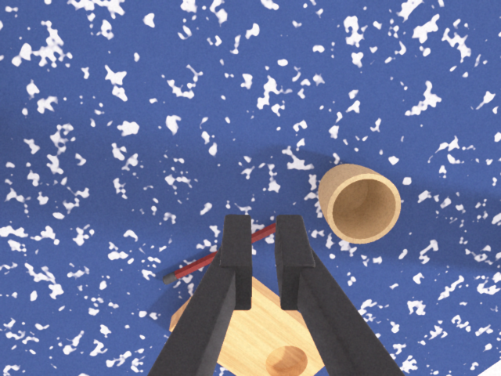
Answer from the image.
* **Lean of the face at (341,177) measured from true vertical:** 1°
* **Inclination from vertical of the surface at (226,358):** 90°
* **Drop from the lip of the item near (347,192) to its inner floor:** 3.9 cm
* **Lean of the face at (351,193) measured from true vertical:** 90°
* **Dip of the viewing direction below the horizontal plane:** 71°
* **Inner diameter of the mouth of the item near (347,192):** 4.2 cm
